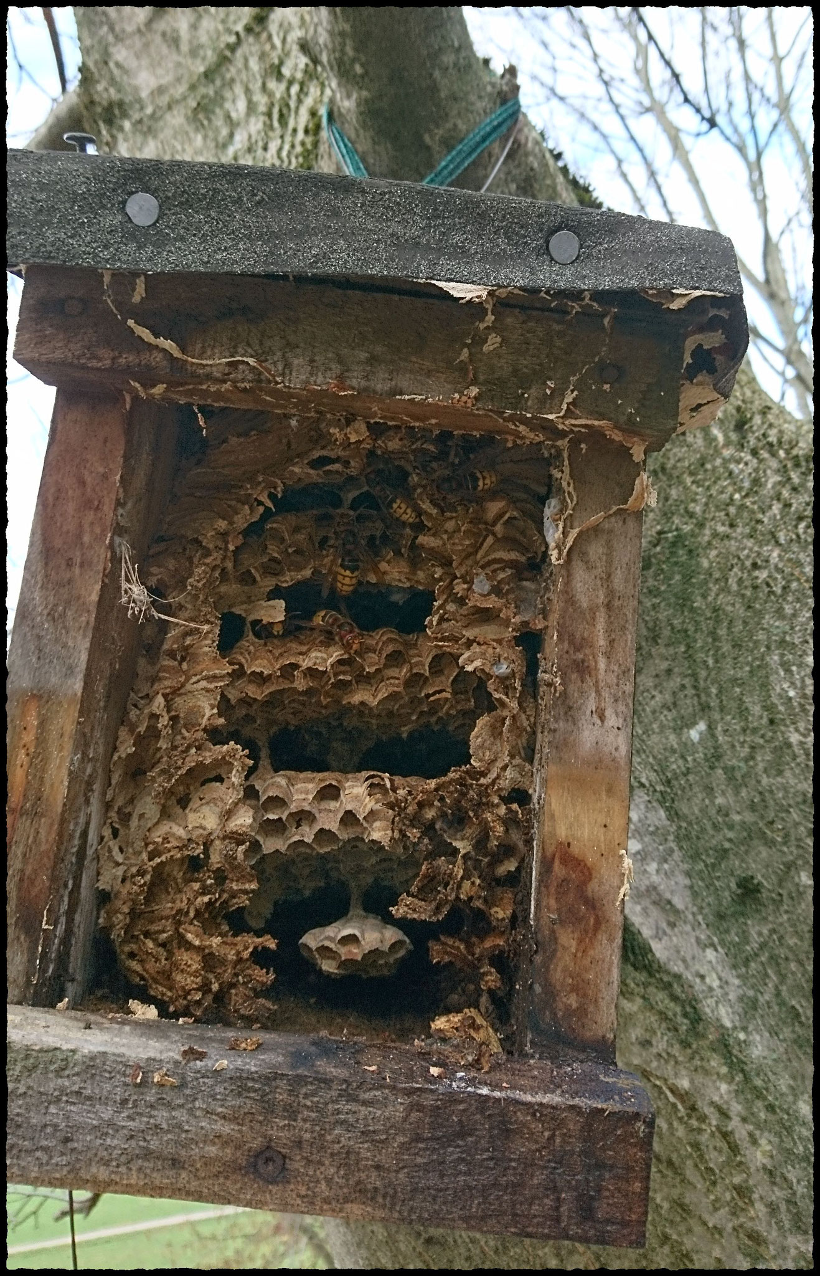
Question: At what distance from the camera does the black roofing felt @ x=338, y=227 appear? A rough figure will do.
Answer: 41 cm

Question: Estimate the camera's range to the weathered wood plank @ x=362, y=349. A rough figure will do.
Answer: 46 cm

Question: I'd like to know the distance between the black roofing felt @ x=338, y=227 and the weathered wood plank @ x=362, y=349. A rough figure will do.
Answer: 5 cm

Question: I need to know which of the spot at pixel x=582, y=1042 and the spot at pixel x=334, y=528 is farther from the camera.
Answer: the spot at pixel x=334, y=528

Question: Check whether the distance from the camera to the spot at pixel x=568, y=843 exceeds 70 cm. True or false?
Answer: false

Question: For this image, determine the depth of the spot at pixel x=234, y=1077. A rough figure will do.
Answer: 40 cm

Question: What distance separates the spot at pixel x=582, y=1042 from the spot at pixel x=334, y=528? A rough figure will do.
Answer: 22 cm

